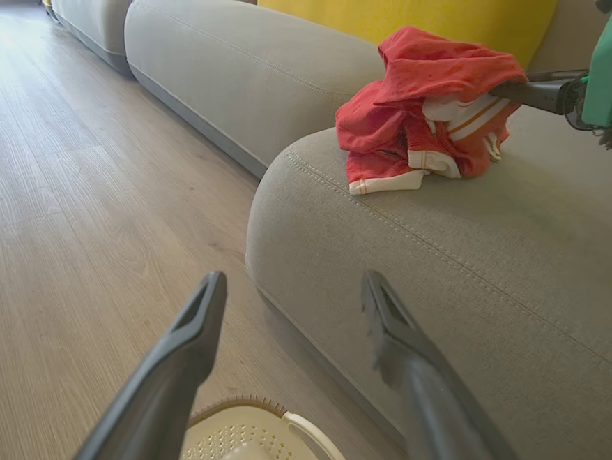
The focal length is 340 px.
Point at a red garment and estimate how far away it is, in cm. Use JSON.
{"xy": [431, 98], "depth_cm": 32.3}
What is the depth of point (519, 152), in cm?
46.1
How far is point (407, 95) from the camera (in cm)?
31.9
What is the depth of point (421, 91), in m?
0.311
